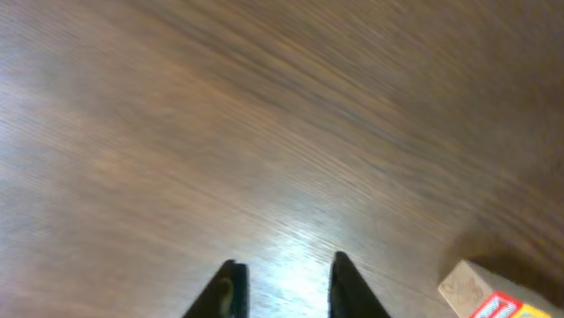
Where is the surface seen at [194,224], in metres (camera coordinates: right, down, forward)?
(-0.050, 0.038, 0.187)

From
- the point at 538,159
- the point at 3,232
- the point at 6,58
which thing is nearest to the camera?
the point at 6,58

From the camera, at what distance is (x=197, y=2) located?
0.476 ft

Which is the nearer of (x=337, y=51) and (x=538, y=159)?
(x=337, y=51)

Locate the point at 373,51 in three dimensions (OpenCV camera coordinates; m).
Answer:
(0.046, -0.054, 0.165)

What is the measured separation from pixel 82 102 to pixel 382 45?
0.491ft

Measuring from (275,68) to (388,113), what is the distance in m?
0.067

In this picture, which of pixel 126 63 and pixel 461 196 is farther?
pixel 461 196

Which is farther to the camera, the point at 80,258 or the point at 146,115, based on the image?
the point at 80,258

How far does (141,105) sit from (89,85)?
0.024 meters

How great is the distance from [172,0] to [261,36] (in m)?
0.042

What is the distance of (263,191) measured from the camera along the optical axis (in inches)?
7.31

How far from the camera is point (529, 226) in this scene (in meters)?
0.227

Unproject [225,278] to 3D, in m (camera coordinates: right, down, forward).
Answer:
(-0.014, 0.030, 0.081)

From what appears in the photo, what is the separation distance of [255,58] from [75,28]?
0.081 meters

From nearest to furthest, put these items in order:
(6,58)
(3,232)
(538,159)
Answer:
(6,58) → (3,232) → (538,159)

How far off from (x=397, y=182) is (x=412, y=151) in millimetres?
20

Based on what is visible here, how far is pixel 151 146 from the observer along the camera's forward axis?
0.546ft

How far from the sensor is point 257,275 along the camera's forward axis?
0.682 ft

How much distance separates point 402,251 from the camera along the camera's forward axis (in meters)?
0.218

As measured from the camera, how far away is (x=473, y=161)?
199mm

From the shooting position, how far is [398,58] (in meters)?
0.169

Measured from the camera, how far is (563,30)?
0.177 m
